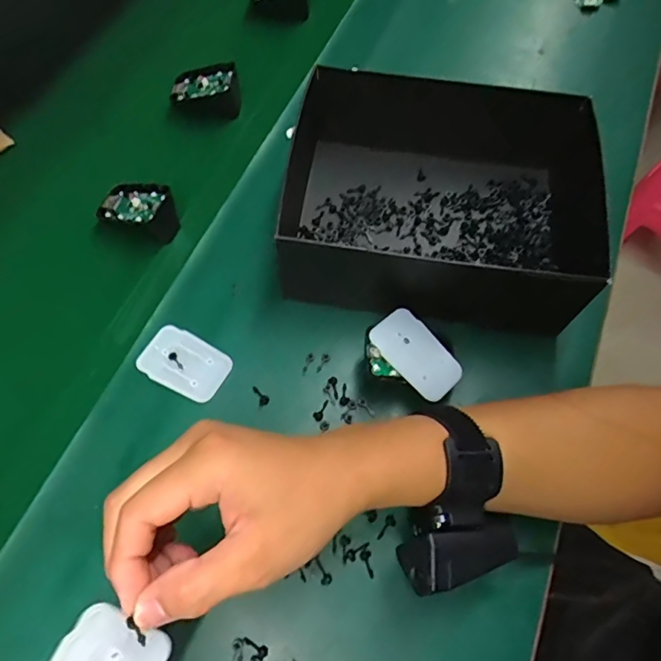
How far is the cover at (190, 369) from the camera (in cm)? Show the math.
Opposite edges: (149, 342), (220, 386)
True size ≈ 6.6 cm
Apparent size = √((220 − 149)² + (386 − 342)²) = 84 px
Focal length ≈ 520 px
Depth = focal length × true size / apparent size = 520 × 6.6 / 84 = 40.9 cm
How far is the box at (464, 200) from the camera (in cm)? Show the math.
Opposite edges: (278, 213), (607, 213)
True size ≈ 27.1 cm
Apparent size = 607 − 278 = 329 px
Depth = focal length × true size / apparent size = 520 × 27.1 / 329 = 42.8 cm
